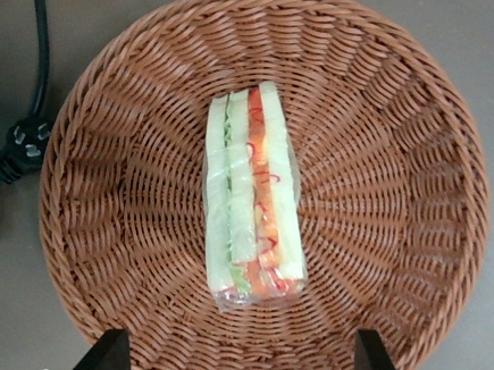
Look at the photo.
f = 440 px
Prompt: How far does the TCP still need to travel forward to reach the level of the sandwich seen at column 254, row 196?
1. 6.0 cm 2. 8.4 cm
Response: 2

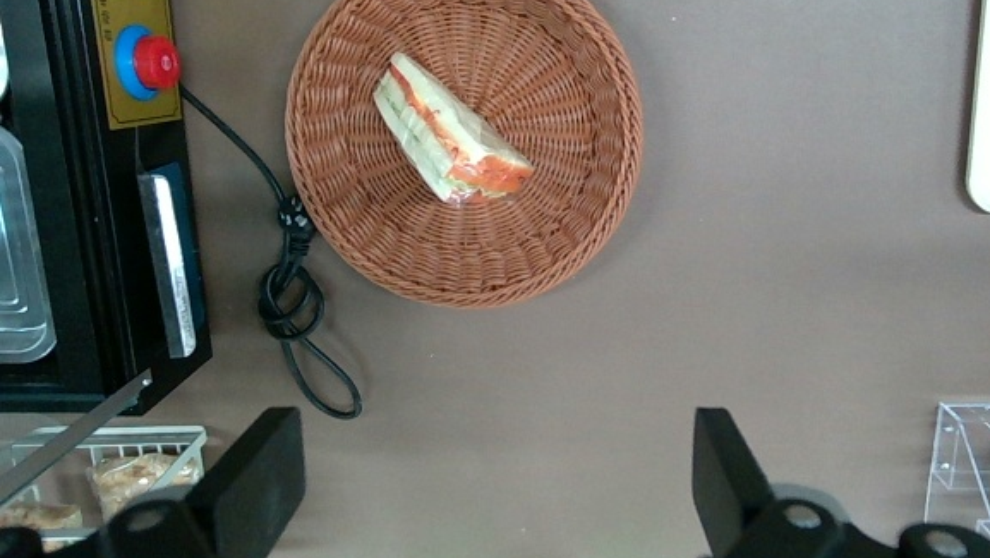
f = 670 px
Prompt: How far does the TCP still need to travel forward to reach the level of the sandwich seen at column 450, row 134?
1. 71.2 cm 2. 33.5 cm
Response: 2

